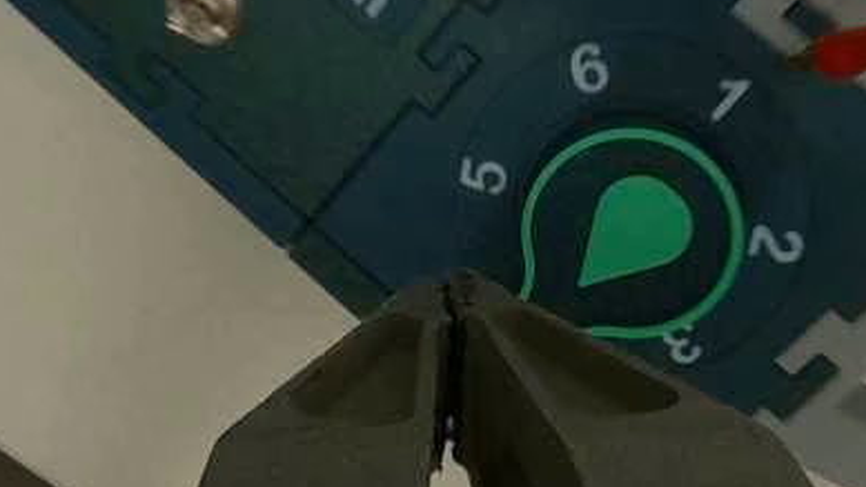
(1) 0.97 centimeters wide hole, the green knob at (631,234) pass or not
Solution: no
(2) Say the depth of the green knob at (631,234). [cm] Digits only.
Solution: 18.3
